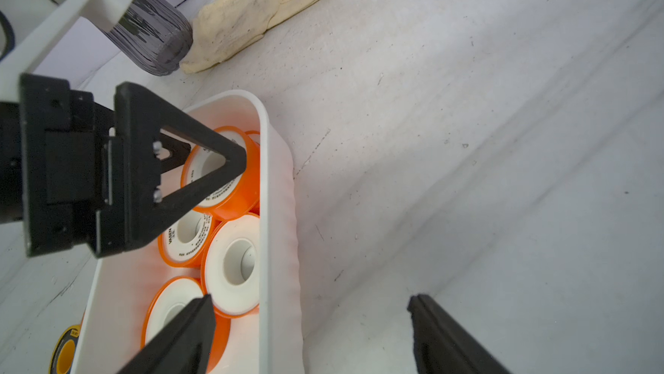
Tell me which way, left or right, the TCP should go for the plain orange spool at pixel (224, 325). Use a full sentence.
The side of the gripper that the plain orange spool at pixel (224, 325) is on is the left.
Tell me which way, left or right, the TCP should go for the labelled orange spool at pixel (234, 199). Use a full sentence.
The side of the gripper that the labelled orange spool at pixel (234, 199) is on is the left.
Given the gripper's current pointing direction, how far ahead of the fingertips is the labelled orange spool at pixel (234, 199)? Measure in inches. A rough figure will do. Use a full sentence.
In the gripper's forward direction, the gap from the tips to the labelled orange spool at pixel (234, 199) measures 4 inches.
Would the gripper still be short of the plain orange spool at pixel (224, 325) after advancing 4 inches in the direction it points?
nope
tell me up or down in the wrist image to point at the plain orange spool at pixel (224, 325)
Use a full sentence.
To point straight at the plain orange spool at pixel (224, 325), the robot's hand shifts in its camera picture down.
